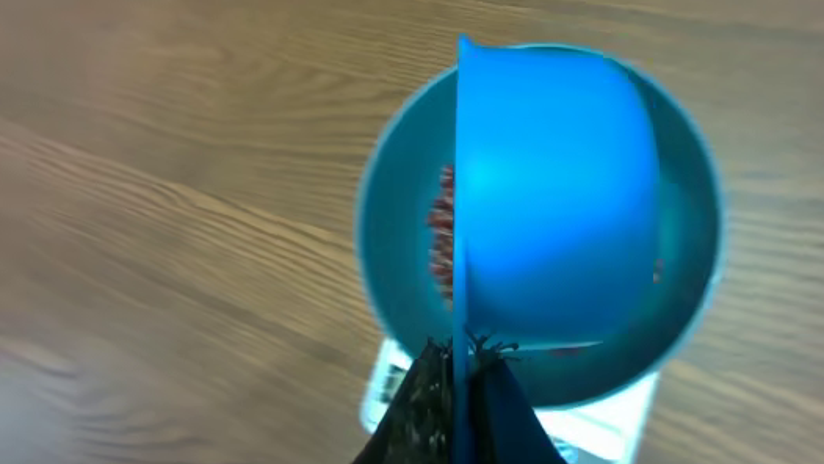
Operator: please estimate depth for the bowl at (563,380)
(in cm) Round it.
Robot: 24 cm
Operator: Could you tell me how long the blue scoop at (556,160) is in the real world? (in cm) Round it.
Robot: 7 cm
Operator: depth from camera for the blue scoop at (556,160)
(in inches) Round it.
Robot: 4 in
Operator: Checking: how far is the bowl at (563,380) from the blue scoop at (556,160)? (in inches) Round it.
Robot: 7 in
